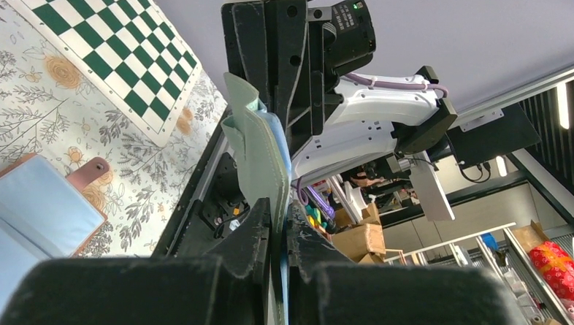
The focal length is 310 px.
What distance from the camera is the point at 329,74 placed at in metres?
0.335

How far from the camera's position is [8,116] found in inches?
12.49

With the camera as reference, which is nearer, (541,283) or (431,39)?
(431,39)

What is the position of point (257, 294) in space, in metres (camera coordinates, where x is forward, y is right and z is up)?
(0.046, -0.004, -0.020)

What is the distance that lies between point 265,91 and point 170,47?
1.813 feet

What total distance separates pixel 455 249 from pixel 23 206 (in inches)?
184.90

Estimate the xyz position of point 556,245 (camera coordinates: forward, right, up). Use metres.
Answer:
(3.474, 2.974, -0.912)

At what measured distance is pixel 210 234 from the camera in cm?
53.3

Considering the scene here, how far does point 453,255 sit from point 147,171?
4566 millimetres

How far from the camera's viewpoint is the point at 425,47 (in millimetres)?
753

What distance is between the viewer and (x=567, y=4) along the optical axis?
68.8cm

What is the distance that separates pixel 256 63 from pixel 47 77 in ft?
1.046

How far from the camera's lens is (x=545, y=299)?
3228mm

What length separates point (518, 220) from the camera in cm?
413.6

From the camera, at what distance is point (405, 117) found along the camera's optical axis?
469mm

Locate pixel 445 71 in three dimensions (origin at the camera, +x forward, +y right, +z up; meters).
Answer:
(0.784, 0.395, 0.227)

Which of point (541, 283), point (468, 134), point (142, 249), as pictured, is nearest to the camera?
point (142, 249)

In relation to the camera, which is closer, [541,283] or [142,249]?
[142,249]

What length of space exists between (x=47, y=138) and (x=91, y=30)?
21.9 centimetres

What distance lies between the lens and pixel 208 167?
0.614m

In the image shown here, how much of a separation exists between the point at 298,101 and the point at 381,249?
3.318m

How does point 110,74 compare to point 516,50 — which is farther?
point 516,50

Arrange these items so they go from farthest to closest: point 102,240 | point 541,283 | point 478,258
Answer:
point 478,258 > point 541,283 > point 102,240
